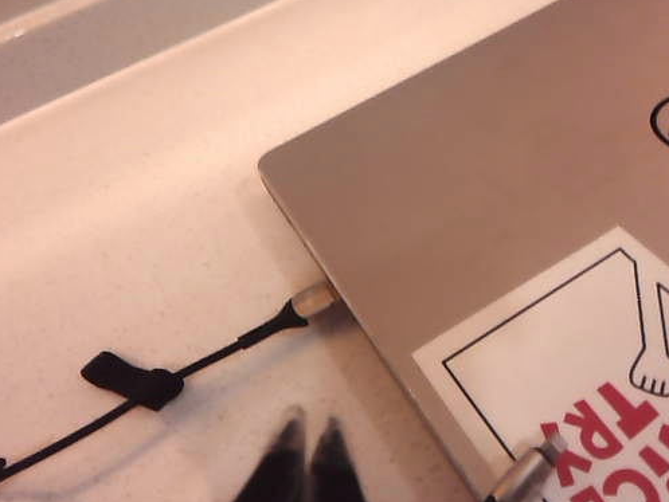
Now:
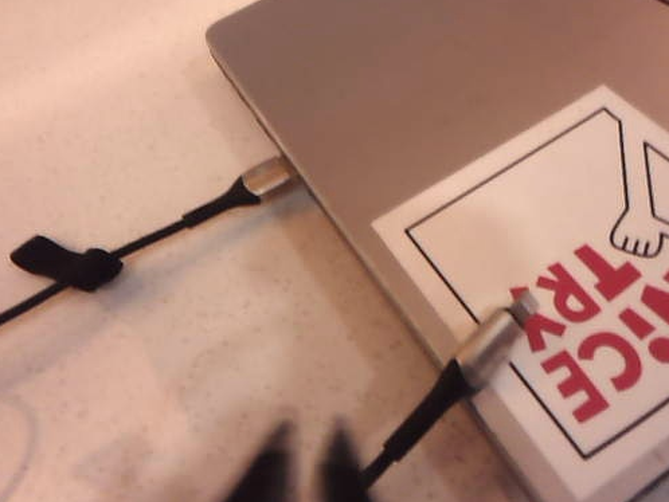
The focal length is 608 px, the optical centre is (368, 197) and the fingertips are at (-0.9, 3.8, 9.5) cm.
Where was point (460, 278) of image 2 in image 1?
[494, 411]
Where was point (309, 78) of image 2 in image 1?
[352, 209]
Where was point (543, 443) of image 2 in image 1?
out of view
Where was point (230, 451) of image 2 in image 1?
out of view
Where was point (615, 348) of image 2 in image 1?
[636, 484]
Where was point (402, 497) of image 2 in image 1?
out of view
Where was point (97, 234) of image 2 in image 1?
[158, 350]
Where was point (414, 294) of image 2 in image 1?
[452, 426]
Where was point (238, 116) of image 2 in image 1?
[284, 235]
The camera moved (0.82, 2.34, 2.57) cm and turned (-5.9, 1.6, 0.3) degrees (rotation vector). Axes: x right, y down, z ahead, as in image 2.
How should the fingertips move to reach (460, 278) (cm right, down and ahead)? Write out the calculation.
Same point in image 1: (494, 411)
Lens distortion: small
Without the rotation = (494, 411) rotated by (5.9, -1.6, -0.3) degrees = (474, 341)
Shift in y = 341 - 278 = 63 px
Pixels from centre = 341 - 197 = 144 px
Depth = (focal length * move down - pixels from centre * move ahead) / shift = (608 * 2.34 - 144 * 2.57) / 63 = (1422.72 - 370.08) / 63 = 1052.64 / 63 = 16.7 cm
Right of the camera = (x - centre x) * depth / focal length = (460 - 368) * 16.7 / 608 = 2.5 cm
Down from the camera = (y - centre y) * depth / focal length = (278 - 197) * 16.7 / 608 = 2.2 cm
From the fingertips = (right, down, depth) - fingertips = (2.5, 2.2, 16.7) - (-0.9, 3.8, 9.5) = (3.4, -1.6, 7.2) cm
Between the fingers? no
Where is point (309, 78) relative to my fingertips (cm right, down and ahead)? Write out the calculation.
Same point in image 1: (352, 209)
Lens distortion: small
Without the rotation = (352, 209) rotated by (5.9, -1.6, -0.3) degrees = (335, 146)
Shift in y = 146 - 78 = 68 px
Pixels from centre = 146 - 197 = -51 px
Depth = (focal length * move down - pixels from centre * move ahead) / shift = (608 * 2.34 - (-51) * 2.57) / 68 = (1422.72 - (-131.07)) / 68 = 1553.79 / 68 = 22.8 cm
Right of the camera = (x - centre x) * depth / focal length = (309 - 368) * 22.8 / 608 = -2.2 cm
Down from the camera = (y - centre y) * depth / focal length = (78 - 197) * 22.8 / 608 = -4.5 cm
From the fingertips = (right, down, depth) - fingertips = (-2.2, -4.5, 22.8) - (-0.9, 3.8, 9.5) = (-1.3, -8.3, 13.3) cm
Between the fingers? no
